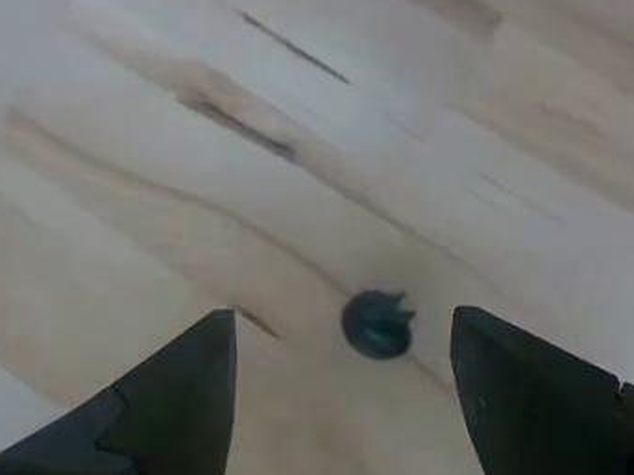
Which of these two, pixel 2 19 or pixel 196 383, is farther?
pixel 2 19

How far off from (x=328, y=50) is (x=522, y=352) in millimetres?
80

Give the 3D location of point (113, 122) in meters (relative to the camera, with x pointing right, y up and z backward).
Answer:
(-0.048, 0.027, -0.138)

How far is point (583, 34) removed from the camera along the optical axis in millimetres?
132

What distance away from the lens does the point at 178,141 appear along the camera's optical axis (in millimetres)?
137

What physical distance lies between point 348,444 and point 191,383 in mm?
74

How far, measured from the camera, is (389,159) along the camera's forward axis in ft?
0.44

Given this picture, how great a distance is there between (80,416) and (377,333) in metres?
0.08

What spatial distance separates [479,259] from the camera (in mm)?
136

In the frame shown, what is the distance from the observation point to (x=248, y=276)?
0.14 metres

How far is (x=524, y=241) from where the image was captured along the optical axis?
13.5 centimetres

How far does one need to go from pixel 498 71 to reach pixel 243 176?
0.06m

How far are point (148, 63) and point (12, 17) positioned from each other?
0.04m

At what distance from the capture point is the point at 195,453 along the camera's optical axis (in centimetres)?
7.6

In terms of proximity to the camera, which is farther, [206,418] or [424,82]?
[424,82]

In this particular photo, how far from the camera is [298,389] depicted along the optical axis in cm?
13.9

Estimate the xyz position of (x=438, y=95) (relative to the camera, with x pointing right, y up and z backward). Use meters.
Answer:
(0.027, 0.032, -0.134)

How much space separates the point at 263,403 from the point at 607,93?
103 millimetres

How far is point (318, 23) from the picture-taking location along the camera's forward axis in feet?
0.44

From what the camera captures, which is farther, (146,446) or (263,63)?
(263,63)

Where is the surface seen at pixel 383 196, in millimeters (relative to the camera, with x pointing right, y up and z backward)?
(15, 9, -136)
